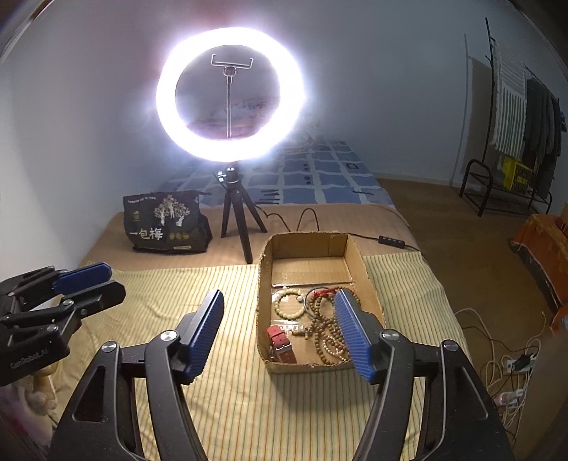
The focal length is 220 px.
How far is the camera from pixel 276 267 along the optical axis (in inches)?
17.22

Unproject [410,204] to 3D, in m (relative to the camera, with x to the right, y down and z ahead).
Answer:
(0.910, -0.218, 1.318)

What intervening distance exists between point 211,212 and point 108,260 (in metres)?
0.35

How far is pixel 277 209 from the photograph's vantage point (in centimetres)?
64.9

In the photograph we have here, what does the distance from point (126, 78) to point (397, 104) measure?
173.0 centimetres

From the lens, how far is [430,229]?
108.2 centimetres

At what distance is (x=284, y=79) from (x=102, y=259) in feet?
2.13

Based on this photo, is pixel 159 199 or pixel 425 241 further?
pixel 425 241

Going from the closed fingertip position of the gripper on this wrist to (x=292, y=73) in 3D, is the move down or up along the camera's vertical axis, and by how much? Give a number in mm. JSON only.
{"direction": "up", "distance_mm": 314}

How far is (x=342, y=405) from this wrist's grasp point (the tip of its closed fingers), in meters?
0.23

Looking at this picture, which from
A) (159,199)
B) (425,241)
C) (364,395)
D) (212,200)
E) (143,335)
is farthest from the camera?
(425,241)

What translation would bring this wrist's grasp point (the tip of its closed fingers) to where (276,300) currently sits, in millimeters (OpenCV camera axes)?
(-7, 77, 243)

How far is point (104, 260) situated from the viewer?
1.561 ft

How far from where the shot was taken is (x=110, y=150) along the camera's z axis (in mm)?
578

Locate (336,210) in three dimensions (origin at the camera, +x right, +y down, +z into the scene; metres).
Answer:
(0.167, -0.076, 0.629)

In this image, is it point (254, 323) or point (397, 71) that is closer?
point (254, 323)

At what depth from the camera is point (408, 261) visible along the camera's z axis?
17.02 inches

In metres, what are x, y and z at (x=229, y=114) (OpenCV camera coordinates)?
(-0.089, -0.217, 0.341)

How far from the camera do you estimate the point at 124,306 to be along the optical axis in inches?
14.22

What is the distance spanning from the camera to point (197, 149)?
365 millimetres

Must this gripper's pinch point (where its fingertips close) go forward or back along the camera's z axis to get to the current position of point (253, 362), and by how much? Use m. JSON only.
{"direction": "forward", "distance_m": 0.158}

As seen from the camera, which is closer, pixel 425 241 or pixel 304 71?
pixel 425 241

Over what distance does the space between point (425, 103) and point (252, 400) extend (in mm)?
2006

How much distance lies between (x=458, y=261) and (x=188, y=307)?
3.950 ft

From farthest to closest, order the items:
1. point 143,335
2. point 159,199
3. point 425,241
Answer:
point 425,241, point 159,199, point 143,335

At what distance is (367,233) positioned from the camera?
530mm

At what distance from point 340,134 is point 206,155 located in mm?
1414
